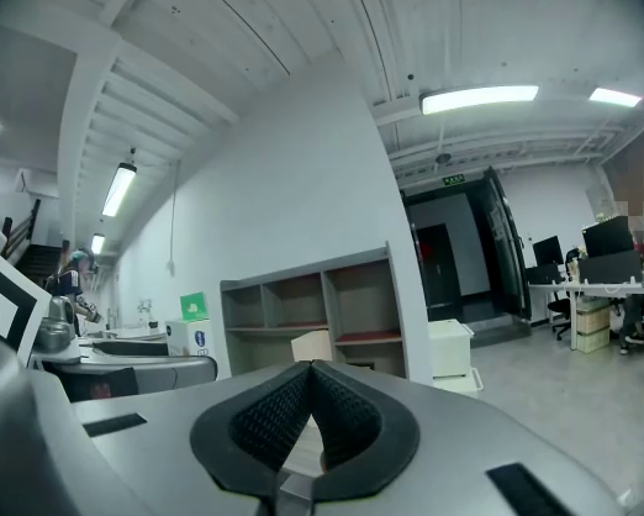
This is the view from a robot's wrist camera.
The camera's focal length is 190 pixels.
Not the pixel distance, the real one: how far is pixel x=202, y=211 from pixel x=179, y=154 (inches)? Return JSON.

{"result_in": 43.9}

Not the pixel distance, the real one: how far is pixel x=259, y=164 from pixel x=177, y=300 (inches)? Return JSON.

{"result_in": 53.1}

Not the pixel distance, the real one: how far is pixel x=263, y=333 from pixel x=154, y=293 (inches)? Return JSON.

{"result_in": 65.0}

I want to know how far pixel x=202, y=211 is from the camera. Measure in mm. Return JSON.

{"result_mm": 1320}

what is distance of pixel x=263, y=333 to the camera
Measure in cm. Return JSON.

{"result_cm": 93.8}

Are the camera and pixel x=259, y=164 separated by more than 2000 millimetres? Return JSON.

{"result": false}

